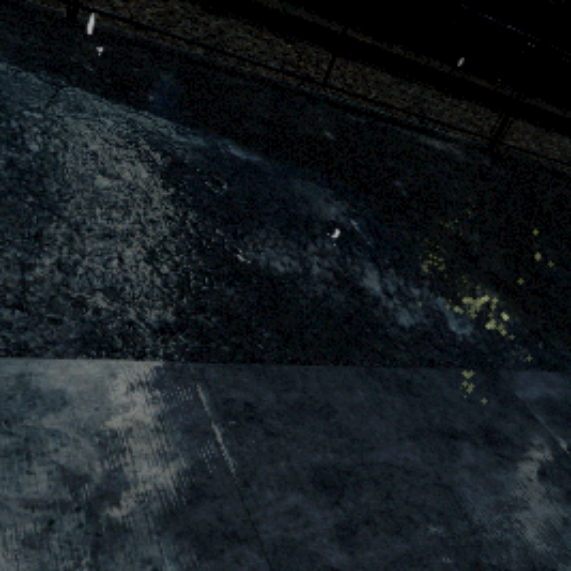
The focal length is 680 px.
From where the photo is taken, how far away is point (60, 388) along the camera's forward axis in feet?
6.11

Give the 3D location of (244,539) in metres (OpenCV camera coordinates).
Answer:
(-0.09, 0.62, 1.63)

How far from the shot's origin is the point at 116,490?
5.36ft

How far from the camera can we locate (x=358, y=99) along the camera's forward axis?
6514 millimetres

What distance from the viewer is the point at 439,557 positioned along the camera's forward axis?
1789mm

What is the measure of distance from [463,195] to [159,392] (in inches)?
167

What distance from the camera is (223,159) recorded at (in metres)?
4.12

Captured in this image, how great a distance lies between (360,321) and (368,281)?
1.11 ft

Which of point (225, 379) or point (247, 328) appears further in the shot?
point (247, 328)

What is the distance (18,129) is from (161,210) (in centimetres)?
77

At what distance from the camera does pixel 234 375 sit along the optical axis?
7.09 feet

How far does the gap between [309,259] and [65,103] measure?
5.21ft

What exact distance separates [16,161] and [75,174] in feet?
0.87

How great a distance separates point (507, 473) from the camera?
221 centimetres

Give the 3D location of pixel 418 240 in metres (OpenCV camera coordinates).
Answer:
(0.89, -0.28, 4.46)

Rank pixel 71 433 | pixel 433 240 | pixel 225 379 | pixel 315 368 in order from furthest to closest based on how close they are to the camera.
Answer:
pixel 433 240 → pixel 315 368 → pixel 225 379 → pixel 71 433

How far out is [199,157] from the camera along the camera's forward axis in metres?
4.02

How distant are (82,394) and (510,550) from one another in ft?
4.21

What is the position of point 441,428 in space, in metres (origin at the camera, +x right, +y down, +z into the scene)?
(0.55, 0.50, 2.30)

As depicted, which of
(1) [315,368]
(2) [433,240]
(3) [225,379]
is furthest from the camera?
(2) [433,240]

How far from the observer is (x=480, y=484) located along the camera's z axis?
211cm

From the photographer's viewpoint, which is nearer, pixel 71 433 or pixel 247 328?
pixel 71 433
